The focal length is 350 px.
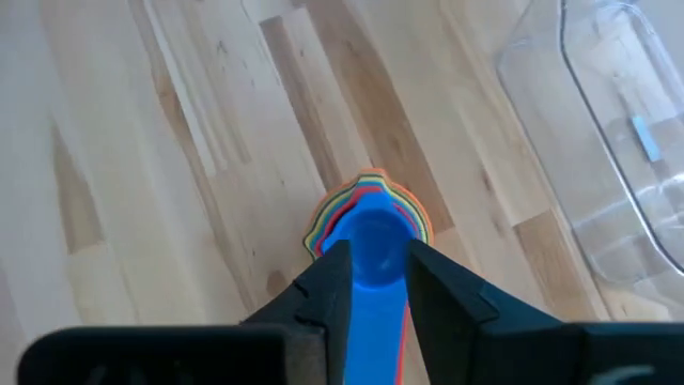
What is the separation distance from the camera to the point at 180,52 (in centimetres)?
30.2

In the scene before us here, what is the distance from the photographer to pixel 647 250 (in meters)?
0.288

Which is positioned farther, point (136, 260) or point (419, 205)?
point (136, 260)

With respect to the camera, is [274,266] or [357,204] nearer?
[357,204]

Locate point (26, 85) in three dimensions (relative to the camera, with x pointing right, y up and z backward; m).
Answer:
(-0.278, 0.094, -0.296)

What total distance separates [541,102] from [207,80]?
0.959 feet

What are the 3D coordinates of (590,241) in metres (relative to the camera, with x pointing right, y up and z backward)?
(0.204, -0.040, -0.289)

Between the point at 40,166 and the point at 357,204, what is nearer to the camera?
the point at 357,204

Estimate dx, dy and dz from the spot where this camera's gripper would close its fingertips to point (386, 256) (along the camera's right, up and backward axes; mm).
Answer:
(13, -20, -107)

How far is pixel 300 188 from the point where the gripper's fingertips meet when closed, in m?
0.189

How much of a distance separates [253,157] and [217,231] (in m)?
0.068

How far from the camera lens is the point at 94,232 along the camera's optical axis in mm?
282

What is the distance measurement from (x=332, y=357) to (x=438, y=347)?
0.090 ft

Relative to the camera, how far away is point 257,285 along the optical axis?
280 mm

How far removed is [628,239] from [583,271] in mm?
49

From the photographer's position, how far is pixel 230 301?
0.912 feet

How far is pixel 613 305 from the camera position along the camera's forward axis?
0.283m

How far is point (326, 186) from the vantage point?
0.291m

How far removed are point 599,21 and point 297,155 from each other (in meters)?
0.299

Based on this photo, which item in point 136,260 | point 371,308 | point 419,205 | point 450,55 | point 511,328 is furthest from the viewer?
point 450,55

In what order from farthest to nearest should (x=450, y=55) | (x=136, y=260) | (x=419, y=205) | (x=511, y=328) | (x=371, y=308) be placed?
(x=450, y=55), (x=136, y=260), (x=419, y=205), (x=371, y=308), (x=511, y=328)

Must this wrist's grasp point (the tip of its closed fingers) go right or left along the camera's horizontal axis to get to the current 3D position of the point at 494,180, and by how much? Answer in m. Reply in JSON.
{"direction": "right", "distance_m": 0.113}

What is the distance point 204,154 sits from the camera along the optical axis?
0.292 m

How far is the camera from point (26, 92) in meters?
0.295

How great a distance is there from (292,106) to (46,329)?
0.267m

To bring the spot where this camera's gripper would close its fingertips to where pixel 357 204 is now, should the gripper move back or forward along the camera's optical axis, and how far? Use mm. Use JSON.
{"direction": "forward", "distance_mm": 108}

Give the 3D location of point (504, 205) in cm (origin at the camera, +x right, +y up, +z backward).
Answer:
(13.2, -1.0, -29.1)
